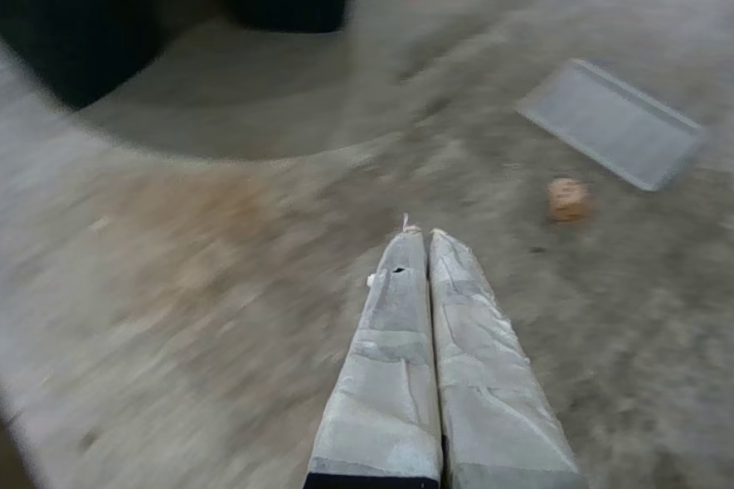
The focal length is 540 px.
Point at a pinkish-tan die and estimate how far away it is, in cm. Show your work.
Position in the image: (566, 191)
Edges: (568, 178), (568, 220)
Apparent span = 220 − 178 = 42 px
Real span ≈ 6.5 cm
Depth = focal length × real span ÷ apparent span = 540 × 6.5 ÷ 42 = 83.6 cm
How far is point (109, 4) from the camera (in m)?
0.891
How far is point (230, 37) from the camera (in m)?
1.073
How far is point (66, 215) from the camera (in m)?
0.874
